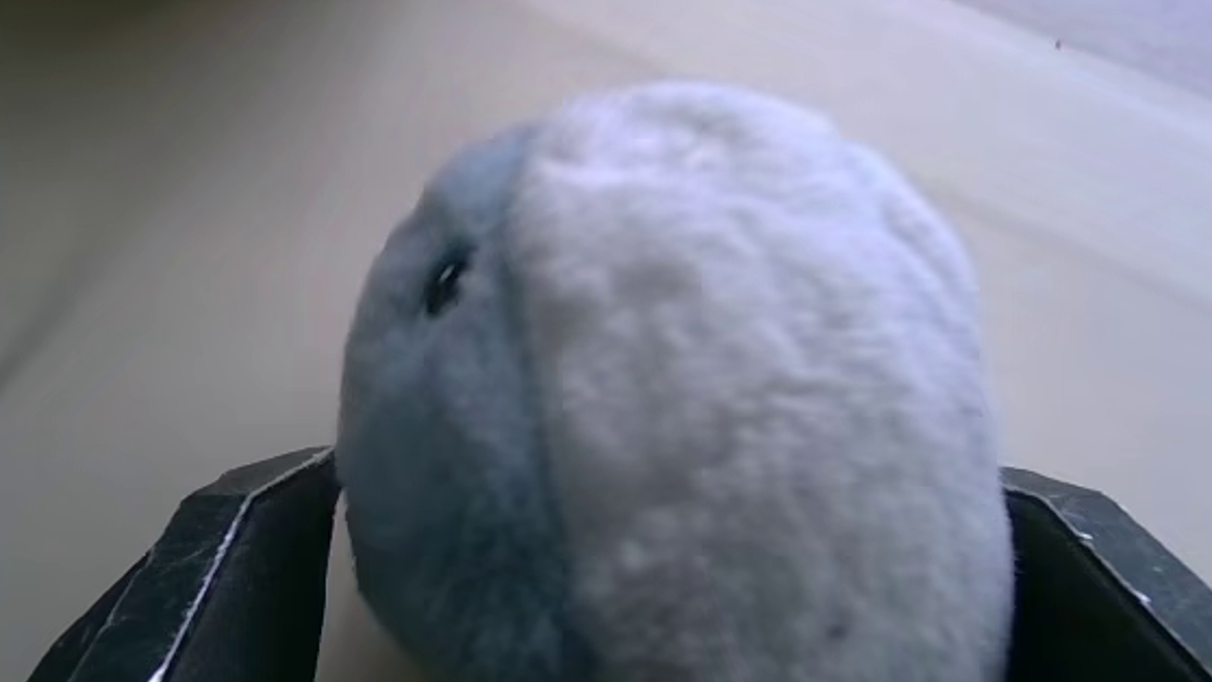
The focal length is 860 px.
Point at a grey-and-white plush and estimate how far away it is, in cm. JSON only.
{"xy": [683, 448], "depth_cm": 6.4}
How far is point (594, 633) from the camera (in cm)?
6.5
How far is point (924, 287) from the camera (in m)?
0.07
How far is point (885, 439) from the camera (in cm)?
6.5
